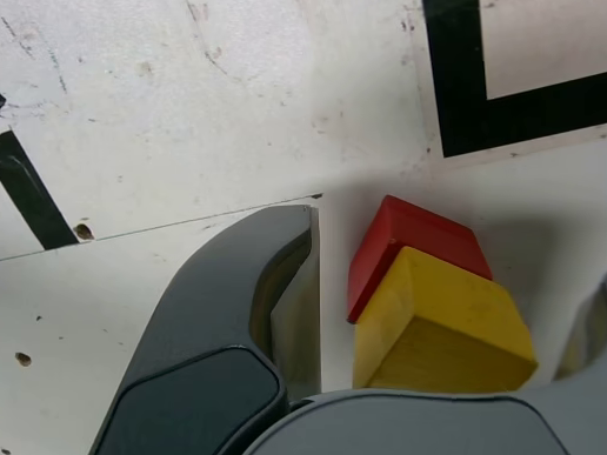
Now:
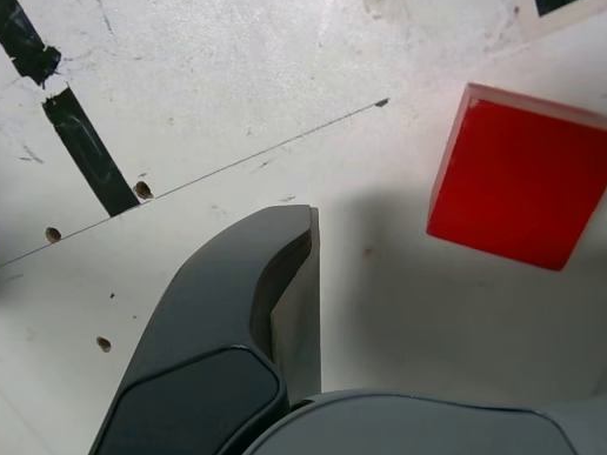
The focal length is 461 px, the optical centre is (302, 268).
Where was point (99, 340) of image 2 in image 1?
[18, 355]
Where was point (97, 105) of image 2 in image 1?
[42, 151]
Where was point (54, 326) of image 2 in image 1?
out of view
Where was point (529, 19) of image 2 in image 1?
[436, 158]
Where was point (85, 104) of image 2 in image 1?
[28, 148]
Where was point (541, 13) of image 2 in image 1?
[445, 156]
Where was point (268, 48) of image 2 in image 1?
[223, 137]
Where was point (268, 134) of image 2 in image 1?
[215, 204]
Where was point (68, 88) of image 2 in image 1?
[11, 131]
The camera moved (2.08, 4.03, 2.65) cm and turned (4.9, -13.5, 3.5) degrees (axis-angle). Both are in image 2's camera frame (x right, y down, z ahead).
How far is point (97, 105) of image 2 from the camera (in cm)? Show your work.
In image 1: (42, 151)
Lens distortion: small
With the camera's turn undone = (42, 151) rotated by (-4.9, 13.5, -3.5) degrees = (169, 212)
Disparity in y = 212 - 105 = 107 px
Pixels from centre = 212 - 268 = -56 px
Depth = (focal length * move down - pixels from centre * move ahead) / disparity = (461 * 4.03 - (-56) * 2.65) / 107 = (1857.83 - (-148.4)) / 107 = 2006.23 / 107 = 18.7 cm
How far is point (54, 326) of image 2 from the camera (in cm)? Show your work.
In image 1: out of view, so can't triangulate
Estimated depth ≈ 25.7 cm
